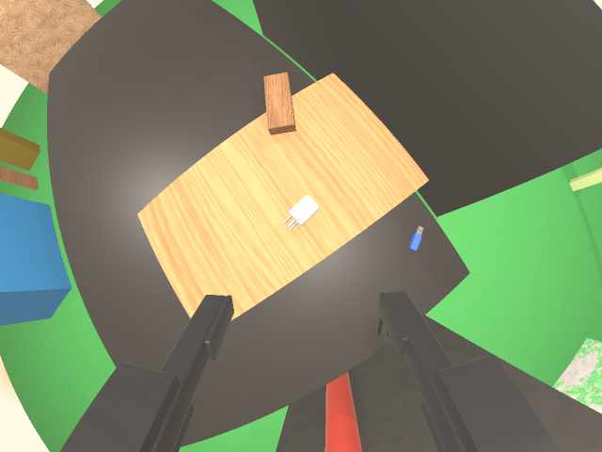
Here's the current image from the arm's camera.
### Is the plug at <302, 212> less than 20 cm away from the gripper tips or not? Yes or no?
no

### In gripper-forward terms, how far away is the block from the tips?
approx. 31.7 cm

### Is the target, the block, left or right of where the fingers are?
left

### What is the forward (approach-axis) distance from the jaw tips to the plug at <416, 239>?
approx. 22.6 cm

### Report the depth value at the spot at pixel <300, 290>.
approx. 35.8 cm

### You're trying to reach the plug at <416, 239>. Move left or right?
right

